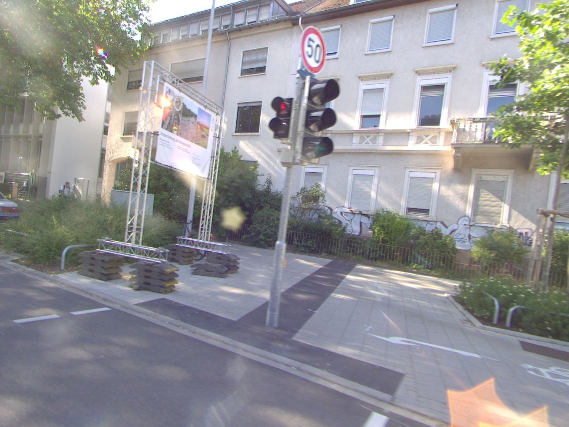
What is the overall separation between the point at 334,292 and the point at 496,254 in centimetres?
789

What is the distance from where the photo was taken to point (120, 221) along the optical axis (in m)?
9.98

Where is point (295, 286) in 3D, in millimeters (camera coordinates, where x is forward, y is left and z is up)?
(7945, -251, -1608)

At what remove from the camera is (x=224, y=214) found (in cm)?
1449

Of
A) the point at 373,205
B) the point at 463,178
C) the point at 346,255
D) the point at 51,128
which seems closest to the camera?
the point at 346,255

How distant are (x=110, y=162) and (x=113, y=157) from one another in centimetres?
51

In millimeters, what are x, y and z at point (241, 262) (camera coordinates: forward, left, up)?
(10265, 1278, -1395)

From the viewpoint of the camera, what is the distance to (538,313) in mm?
6198

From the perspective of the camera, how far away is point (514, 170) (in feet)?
45.2

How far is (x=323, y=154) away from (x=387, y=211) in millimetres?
11034

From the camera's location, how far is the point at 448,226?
14.7 m

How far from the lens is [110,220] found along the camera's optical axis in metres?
9.84

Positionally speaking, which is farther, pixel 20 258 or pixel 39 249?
pixel 20 258

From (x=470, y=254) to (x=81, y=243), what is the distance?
13674 millimetres

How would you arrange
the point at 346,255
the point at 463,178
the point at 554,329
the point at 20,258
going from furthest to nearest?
the point at 463,178 → the point at 346,255 → the point at 20,258 → the point at 554,329

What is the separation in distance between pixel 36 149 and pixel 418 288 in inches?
1354

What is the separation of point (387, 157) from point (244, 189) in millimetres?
6658

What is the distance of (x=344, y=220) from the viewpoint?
16.9 meters

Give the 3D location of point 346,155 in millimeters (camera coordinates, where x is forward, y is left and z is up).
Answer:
(17092, -2959, 2676)

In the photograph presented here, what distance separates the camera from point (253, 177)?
14.7m

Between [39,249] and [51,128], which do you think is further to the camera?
[51,128]

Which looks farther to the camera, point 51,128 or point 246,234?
point 51,128

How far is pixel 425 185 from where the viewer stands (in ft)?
50.1
